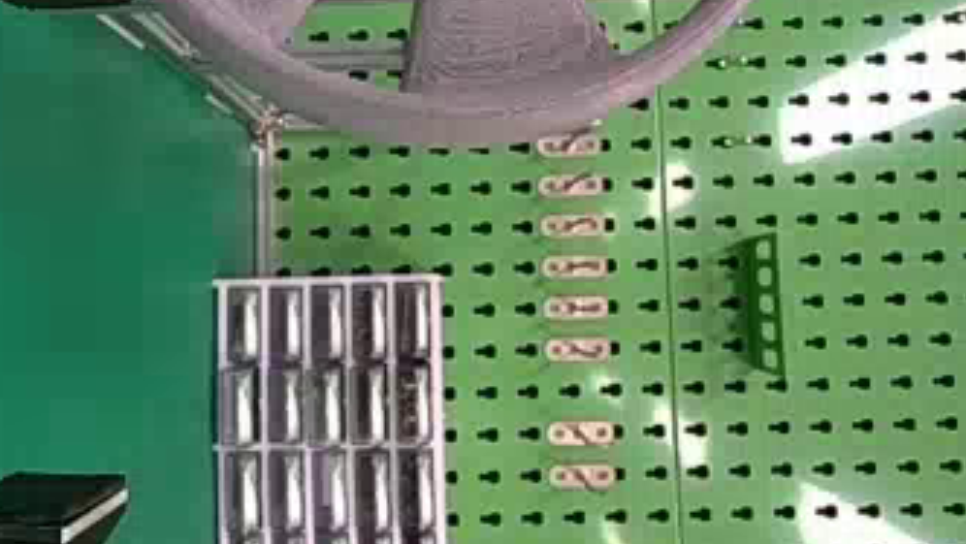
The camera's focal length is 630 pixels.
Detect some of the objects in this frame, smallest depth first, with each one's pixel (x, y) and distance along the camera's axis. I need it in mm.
silver metal part: [571, 478], 748 mm
silver metal part: [563, 434], 752 mm
silver metal part: [565, 350], 759 mm
silver metal part: [557, 306], 765 mm
silver metal part: [557, 266], 768 mm
silver metal part: [551, 225], 773 mm
silver metal part: [583, 184], 775 mm
silver metal part: [586, 144], 779 mm

